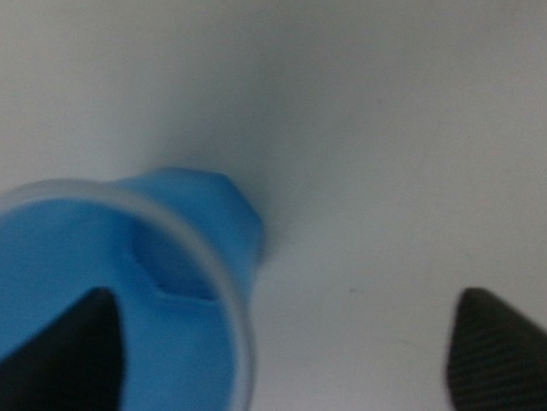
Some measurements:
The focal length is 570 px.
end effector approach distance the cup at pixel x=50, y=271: 0.04m
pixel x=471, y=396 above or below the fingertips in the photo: below
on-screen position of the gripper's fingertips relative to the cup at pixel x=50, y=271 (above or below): below
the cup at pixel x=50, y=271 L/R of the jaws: left
